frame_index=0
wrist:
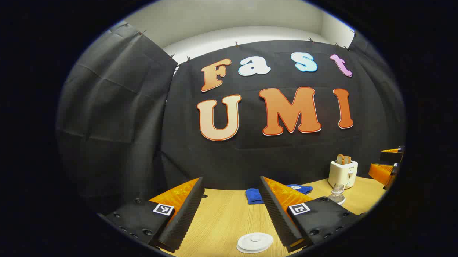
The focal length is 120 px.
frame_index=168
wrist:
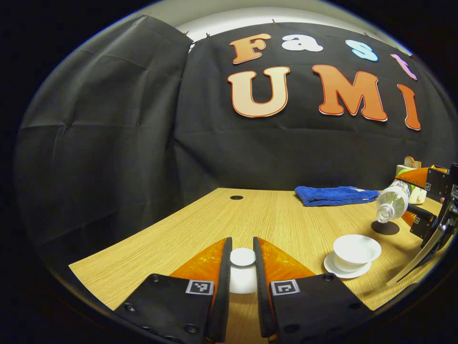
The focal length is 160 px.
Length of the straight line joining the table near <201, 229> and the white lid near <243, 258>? 303 millimeters
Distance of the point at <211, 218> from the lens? 459 millimeters
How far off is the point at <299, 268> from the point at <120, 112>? 744 millimeters
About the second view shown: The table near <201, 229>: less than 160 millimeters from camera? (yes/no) no
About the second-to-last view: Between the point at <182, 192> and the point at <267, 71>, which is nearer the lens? the point at <182, 192>
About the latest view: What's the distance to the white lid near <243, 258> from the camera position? 104 millimeters
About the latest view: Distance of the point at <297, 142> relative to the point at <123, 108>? 805 millimeters
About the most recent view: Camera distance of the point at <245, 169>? 768 millimeters
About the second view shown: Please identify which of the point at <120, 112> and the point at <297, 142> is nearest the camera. the point at <120, 112>
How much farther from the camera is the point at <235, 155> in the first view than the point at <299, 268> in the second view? 625 millimeters
